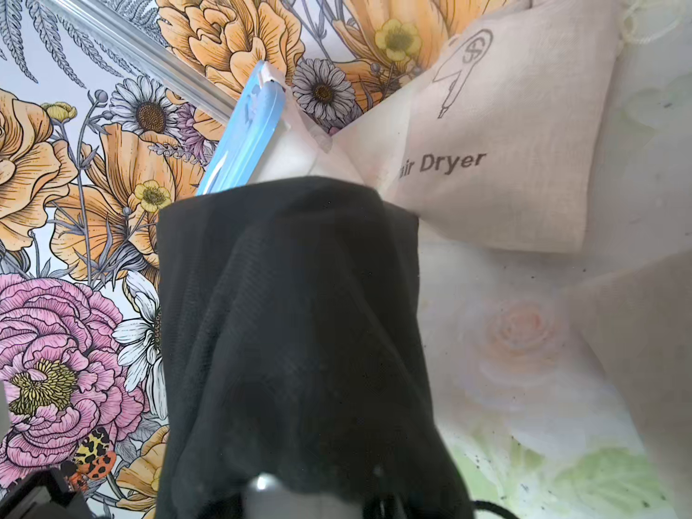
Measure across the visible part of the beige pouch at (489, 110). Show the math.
Real span ≈ 14.0 cm
Edges: (414, 96), (598, 132)
Span in the image = √((598 − 414)² + (132 − 96)²) = 187 px
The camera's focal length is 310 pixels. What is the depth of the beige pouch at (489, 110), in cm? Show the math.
Depth = focal length × real span ÷ span in the image = 310 × 14.0 ÷ 187 = 23.2 cm
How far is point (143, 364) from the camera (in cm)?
60.3
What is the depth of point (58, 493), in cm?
17.0
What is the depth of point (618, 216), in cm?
19.9
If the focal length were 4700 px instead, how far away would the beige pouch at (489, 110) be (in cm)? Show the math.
Depth = focal length × real span ÷ span in the image = 4700 × 14.0 ÷ 187 = 351.9 cm
